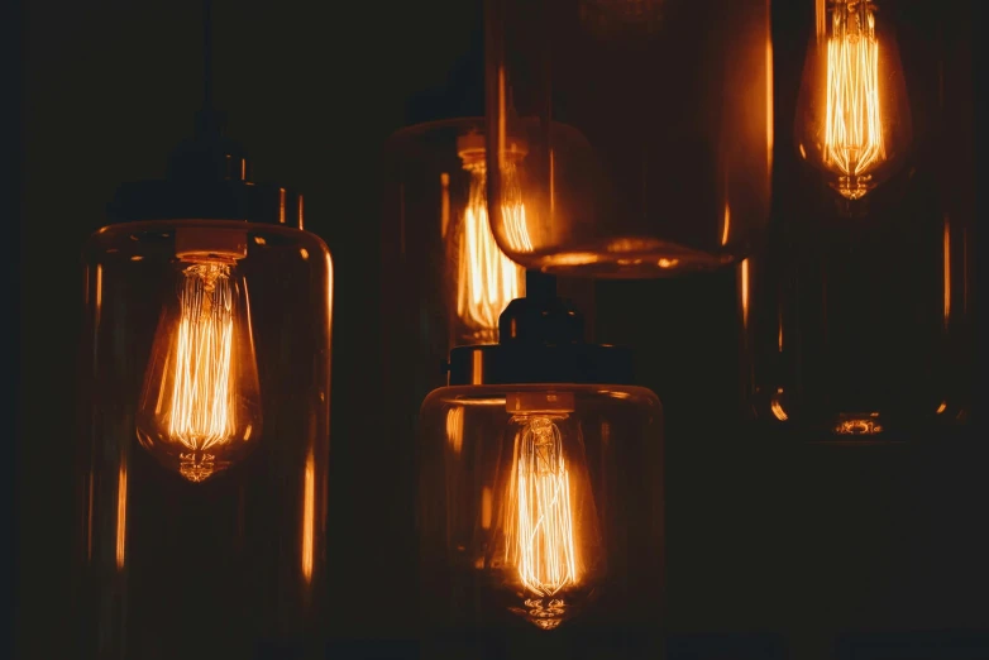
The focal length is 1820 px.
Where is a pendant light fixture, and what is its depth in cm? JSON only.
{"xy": [539, 481], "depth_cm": 94.1}
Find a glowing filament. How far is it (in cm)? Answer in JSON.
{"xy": [204, 360], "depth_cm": 92.3}
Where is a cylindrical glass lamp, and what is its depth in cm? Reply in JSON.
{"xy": [202, 420], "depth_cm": 90.6}
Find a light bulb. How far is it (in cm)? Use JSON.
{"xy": [201, 362], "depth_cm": 92.1}
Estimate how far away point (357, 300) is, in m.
1.190
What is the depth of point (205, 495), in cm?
101.6
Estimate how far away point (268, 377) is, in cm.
97.8
